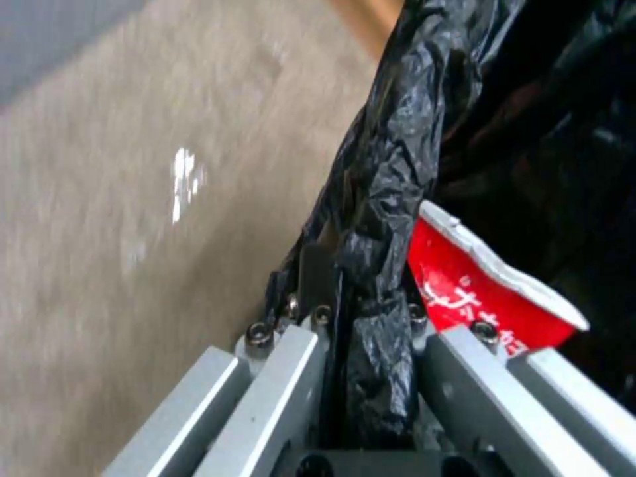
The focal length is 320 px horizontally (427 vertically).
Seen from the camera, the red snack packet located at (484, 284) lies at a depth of 220 millimeters.
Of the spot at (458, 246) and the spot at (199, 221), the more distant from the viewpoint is the spot at (199, 221).
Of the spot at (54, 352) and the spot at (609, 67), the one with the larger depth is the spot at (54, 352).
